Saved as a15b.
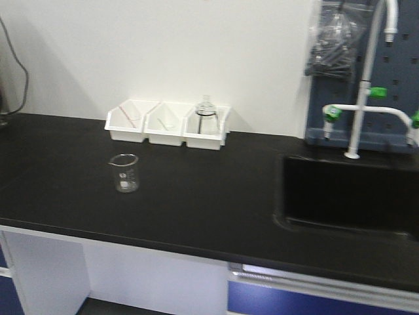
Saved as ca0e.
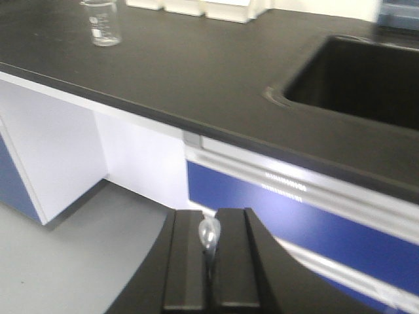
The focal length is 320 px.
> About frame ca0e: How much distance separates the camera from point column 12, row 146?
Looks like 104.6 centimetres.
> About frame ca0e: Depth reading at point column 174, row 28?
92.3 centimetres from the camera.
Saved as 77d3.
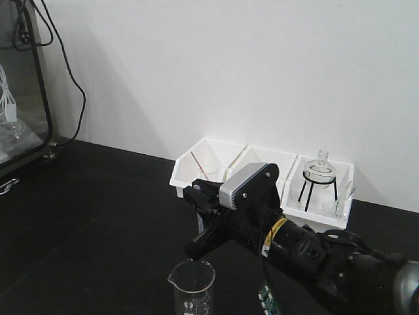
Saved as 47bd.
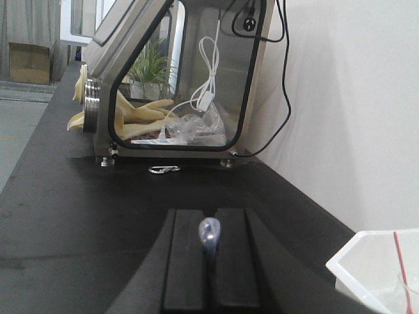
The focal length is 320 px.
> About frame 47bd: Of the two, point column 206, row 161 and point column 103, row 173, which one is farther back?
I'd go with point column 206, row 161.
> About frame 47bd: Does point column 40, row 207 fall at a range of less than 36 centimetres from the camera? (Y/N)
N
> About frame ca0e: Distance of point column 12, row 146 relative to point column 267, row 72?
About 85.8 centimetres.
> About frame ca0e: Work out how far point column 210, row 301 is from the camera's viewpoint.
About 8.3 centimetres.
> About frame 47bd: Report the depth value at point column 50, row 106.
The camera is 139.4 centimetres from point column 50, row 106.
